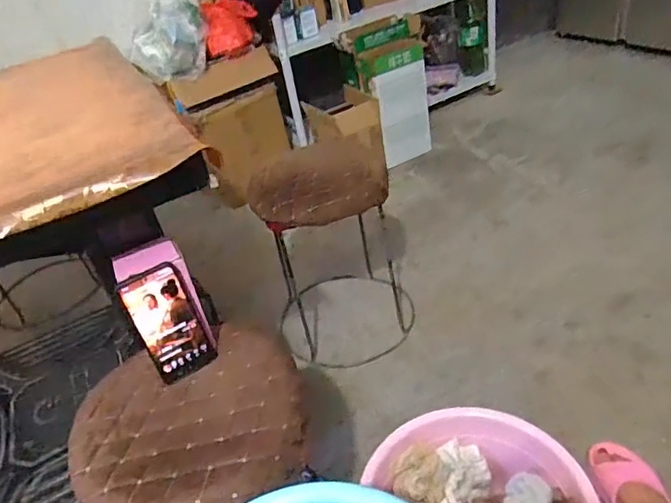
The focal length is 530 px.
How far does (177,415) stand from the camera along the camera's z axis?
67.0 cm

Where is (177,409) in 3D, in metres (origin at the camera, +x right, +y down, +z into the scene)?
(-0.202, 0.202, 0.677)

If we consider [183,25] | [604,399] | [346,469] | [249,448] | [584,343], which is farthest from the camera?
[183,25]

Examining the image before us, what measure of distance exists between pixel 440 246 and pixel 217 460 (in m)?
1.16

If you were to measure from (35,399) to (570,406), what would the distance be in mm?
1211

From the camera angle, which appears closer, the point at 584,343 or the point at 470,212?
the point at 584,343

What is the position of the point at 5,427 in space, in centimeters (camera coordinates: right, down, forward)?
(-70.7, 37.8, 113.8)

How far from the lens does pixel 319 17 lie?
6.754 feet

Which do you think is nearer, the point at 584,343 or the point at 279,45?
the point at 584,343

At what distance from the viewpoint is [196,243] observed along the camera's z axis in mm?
1843

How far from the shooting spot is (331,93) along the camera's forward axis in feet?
6.62

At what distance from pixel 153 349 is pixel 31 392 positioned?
698 millimetres

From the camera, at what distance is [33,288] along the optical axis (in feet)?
5.48

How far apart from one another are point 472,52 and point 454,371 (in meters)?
1.69

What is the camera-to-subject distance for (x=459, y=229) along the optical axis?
1.71m

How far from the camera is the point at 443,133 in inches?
91.09

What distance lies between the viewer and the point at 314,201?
1.05 meters

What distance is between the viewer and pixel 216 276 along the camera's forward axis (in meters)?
1.86

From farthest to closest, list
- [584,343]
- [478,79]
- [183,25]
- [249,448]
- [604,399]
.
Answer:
[478,79] → [183,25] → [584,343] → [604,399] → [249,448]

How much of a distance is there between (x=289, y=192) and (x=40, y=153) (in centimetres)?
45.1

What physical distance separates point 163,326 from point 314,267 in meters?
0.93

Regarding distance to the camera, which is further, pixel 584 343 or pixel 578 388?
pixel 584 343

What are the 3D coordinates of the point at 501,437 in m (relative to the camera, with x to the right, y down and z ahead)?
(0.286, 0.321, 0.913)
